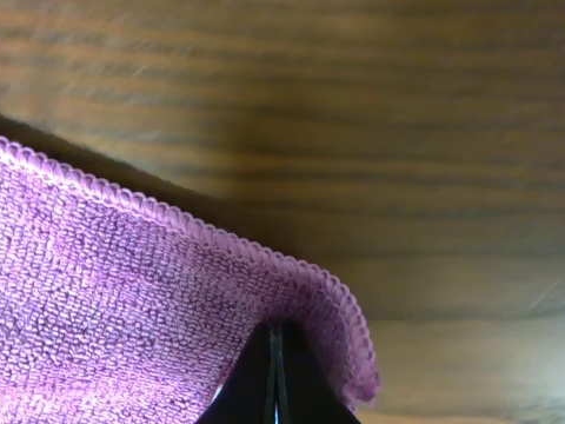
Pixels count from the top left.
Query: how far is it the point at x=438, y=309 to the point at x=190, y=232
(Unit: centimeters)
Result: 6.8 centimeters.
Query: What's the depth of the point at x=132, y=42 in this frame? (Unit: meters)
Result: 0.081 meters.
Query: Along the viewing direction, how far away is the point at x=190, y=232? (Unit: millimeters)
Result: 87 millimeters.
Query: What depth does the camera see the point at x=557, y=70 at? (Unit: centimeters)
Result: 9.1 centimeters.
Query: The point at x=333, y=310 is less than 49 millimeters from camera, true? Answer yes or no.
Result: No.
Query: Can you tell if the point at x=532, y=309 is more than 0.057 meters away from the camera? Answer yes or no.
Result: Yes.
